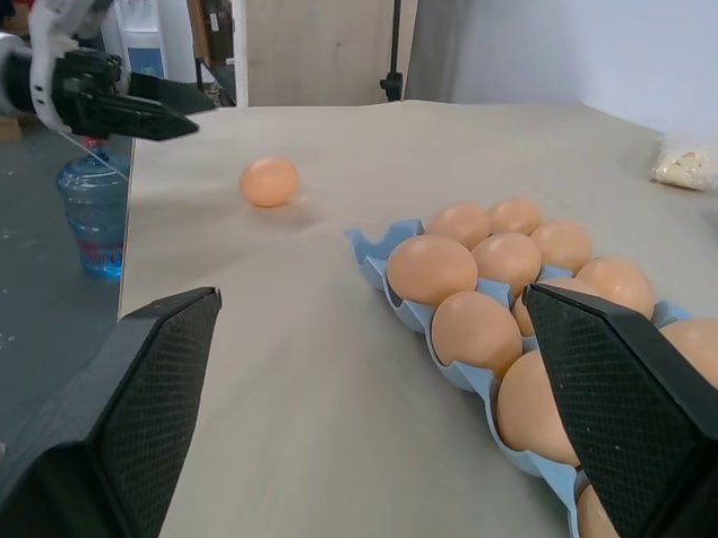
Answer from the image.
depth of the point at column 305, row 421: 20 cm
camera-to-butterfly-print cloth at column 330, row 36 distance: not in frame
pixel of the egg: column 269, row 181
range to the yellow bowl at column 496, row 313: not visible
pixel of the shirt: not in this picture
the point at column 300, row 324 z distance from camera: 26 cm
